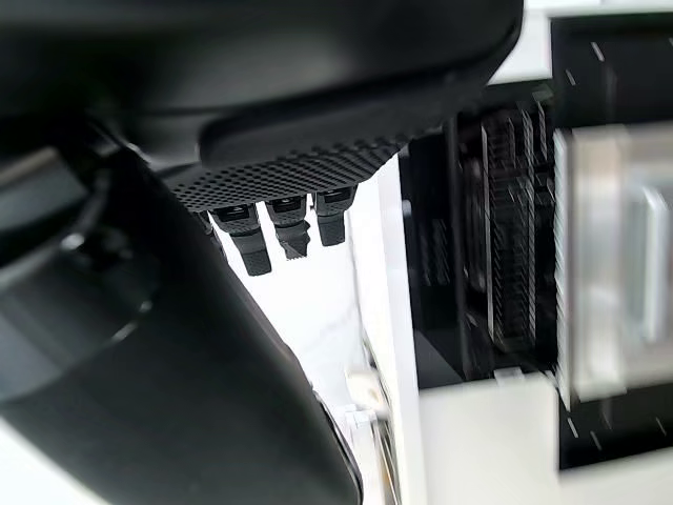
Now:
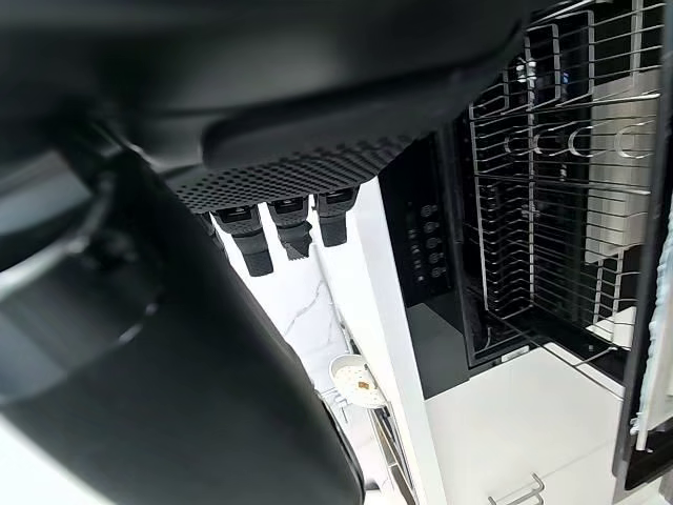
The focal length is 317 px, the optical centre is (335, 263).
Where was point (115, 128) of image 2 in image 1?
on the gripper
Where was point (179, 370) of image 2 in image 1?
on the gripper
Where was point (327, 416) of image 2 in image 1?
on the gripper
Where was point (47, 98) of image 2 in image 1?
on the gripper
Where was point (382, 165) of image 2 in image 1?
on the gripper
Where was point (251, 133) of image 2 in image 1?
on the gripper
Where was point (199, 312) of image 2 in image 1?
on the gripper
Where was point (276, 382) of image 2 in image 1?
on the gripper
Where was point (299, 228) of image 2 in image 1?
on the gripper
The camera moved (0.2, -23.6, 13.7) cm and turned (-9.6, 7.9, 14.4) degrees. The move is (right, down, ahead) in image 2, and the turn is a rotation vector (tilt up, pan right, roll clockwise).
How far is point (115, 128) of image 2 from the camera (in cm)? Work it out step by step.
Same point in image 1: it moves with the camera, so can't triangulate
Depth by eye ≈ 4.5 cm
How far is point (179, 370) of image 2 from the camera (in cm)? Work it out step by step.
Same point in image 1: it moves with the camera, so can't triangulate
Depth by eye ≈ 4.8 cm
